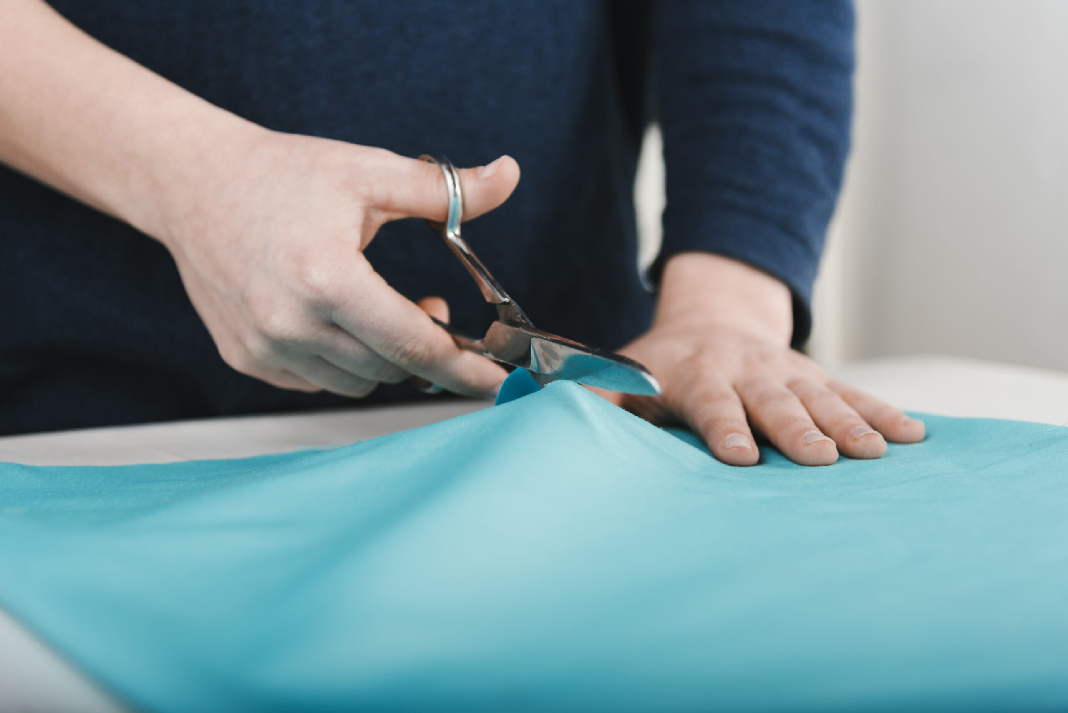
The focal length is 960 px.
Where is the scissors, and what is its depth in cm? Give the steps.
Location: (519, 327)
Edges: (421, 158), (654, 395)
Apparent size = sqrt((654 - 421)**2 + (395 - 158)**2) = 332 px
Physical size ~ 14.7 cm
Distance = focal length * physical size / apparent size = 960 * 14.7 / 332 = 42.5 cm
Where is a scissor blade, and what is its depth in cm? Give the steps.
Location: (568, 359)
Edges: (487, 335), (658, 386)
Apparent size = sqrt((658 - 487)**2 + (386 - 335)**2) = 178 px
Physical size ~ 7.6 cm
Distance = focal length * physical size / apparent size = 960 * 7.6 / 178 = 41.0 cm
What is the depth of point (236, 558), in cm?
29.9
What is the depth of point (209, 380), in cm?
61.7
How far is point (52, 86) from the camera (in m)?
0.460
